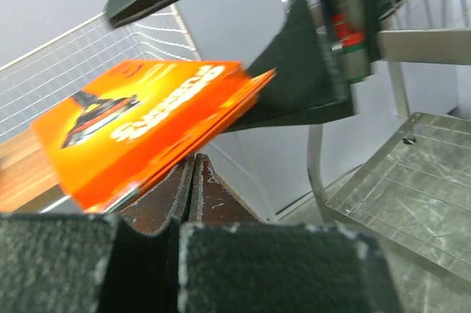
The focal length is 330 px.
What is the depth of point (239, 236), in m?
0.032
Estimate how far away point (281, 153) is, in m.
0.615
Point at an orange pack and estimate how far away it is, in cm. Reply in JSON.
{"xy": [98, 127], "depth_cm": 17.6}
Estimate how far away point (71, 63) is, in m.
0.367
